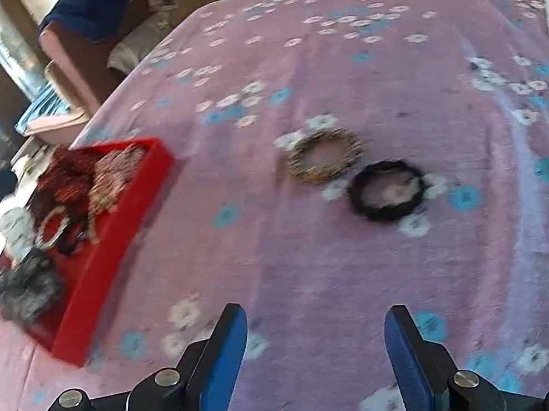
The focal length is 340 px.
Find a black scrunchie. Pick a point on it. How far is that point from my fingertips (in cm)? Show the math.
Where the fingertips would meet: pixel (317, 317), depth ≈ 12.9 cm
Black scrunchie: pixel (390, 212), depth ≈ 23.4 cm
Ahead = object depth - fingertip depth = 23.4 - 12.9 = 10.5 cm
Right of the fingertips ≈ 5.1 cm
Down from the fingertips ≈ -4.4 cm
Total distance = sqrt(ahead^2 + right^2 + down^2) = sqrt(10.5^2 + 5.1^2 + (-4.4)^2) = 12.5 cm
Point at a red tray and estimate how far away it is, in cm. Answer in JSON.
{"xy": [65, 330], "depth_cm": 21.8}
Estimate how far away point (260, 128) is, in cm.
32.9
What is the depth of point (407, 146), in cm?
26.8
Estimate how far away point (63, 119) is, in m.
1.765
